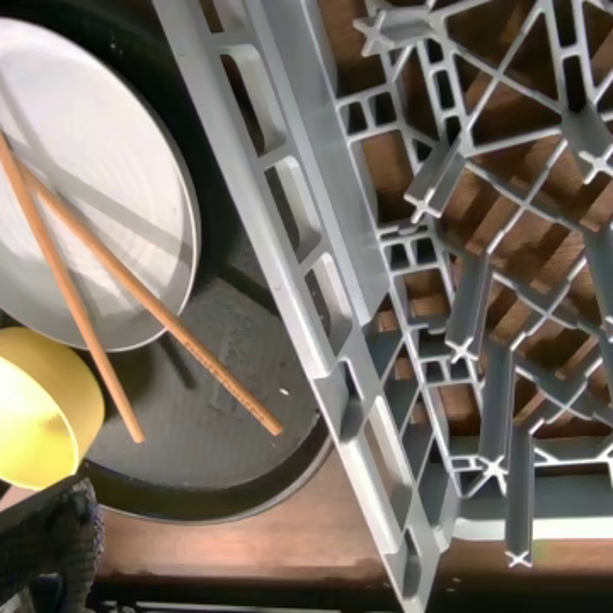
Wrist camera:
* **the shallow black tray at (211,469) L/R of the jaws:** left
* **the pale plate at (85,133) L/R of the jaws:** left
* **the pale plate offset from the jaw tips along pointing direction (cm):** 23.6
